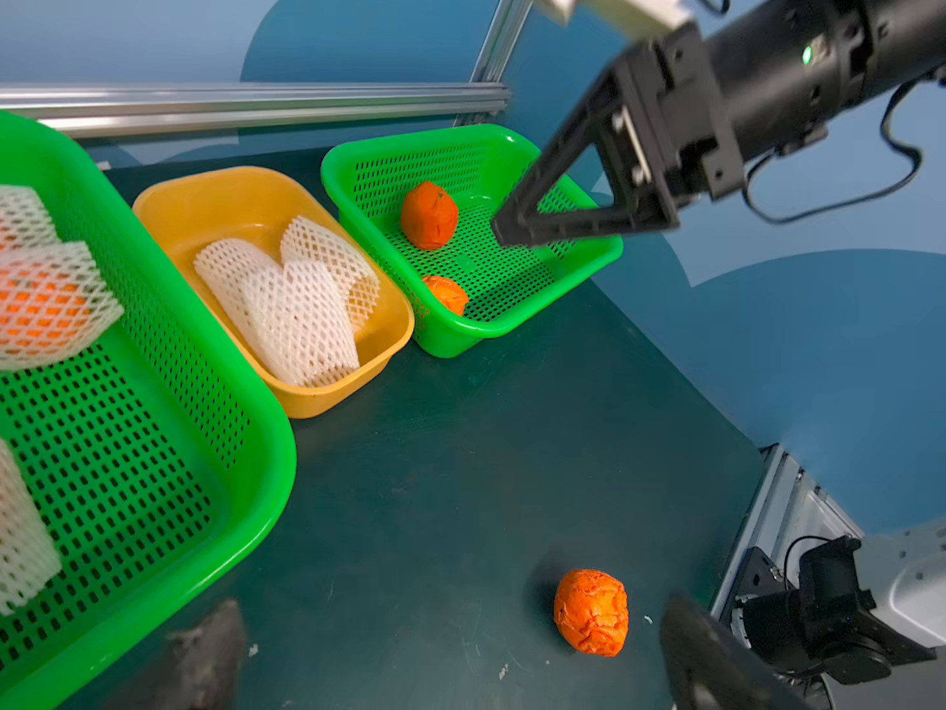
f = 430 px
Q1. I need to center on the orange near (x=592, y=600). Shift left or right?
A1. right

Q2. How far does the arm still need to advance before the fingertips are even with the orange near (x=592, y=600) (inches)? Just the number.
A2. 6.3

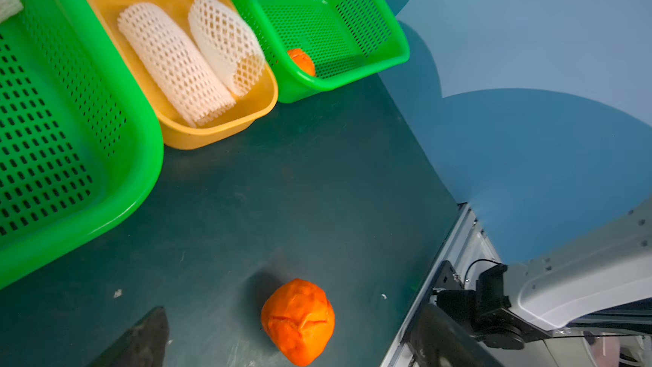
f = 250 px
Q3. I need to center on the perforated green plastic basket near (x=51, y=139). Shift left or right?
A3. left

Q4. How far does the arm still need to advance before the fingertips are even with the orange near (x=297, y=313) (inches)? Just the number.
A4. 3.8

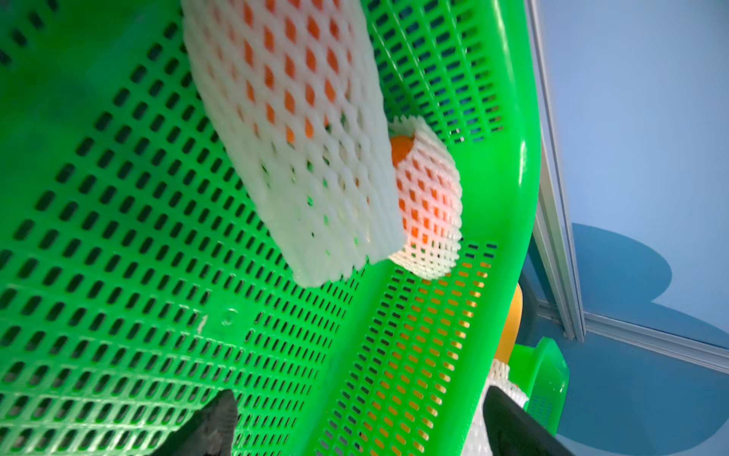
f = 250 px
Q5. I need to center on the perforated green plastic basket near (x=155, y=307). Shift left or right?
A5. left

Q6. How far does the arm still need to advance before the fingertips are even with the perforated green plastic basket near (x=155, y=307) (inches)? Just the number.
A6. 1.4

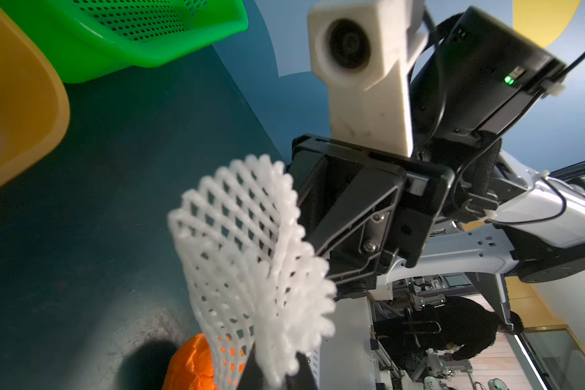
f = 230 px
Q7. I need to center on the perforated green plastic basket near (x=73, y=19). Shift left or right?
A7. left

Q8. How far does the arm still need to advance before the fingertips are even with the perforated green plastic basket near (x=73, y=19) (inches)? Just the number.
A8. 3.7

